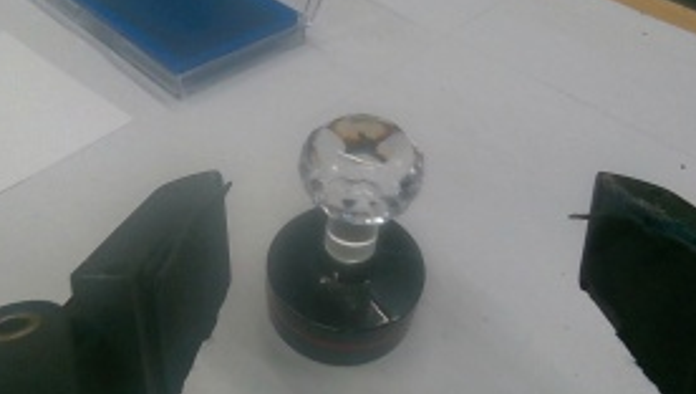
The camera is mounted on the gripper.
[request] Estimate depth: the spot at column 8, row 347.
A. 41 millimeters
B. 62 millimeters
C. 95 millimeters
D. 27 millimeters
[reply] B
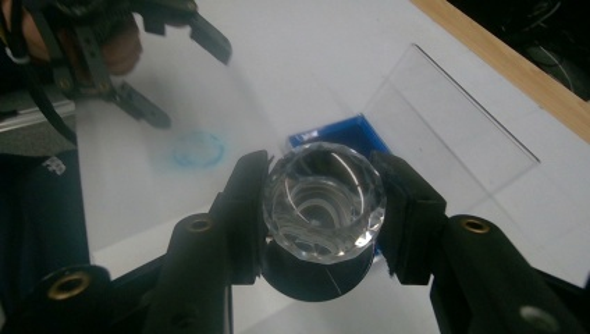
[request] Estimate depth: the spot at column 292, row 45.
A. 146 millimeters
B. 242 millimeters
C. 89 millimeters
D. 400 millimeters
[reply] D
